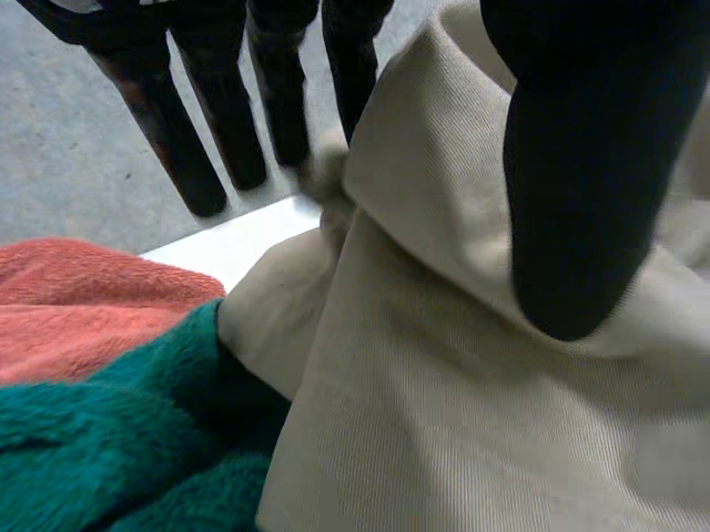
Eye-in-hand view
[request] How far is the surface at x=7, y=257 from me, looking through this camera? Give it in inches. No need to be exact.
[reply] Depth: 9 inches.
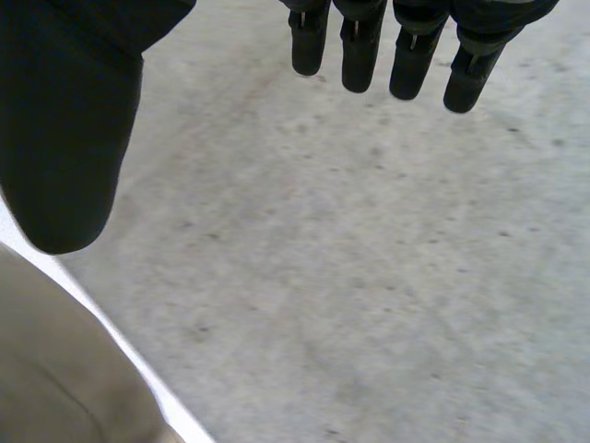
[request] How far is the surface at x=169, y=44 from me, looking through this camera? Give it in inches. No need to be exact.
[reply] Depth: 20 inches.
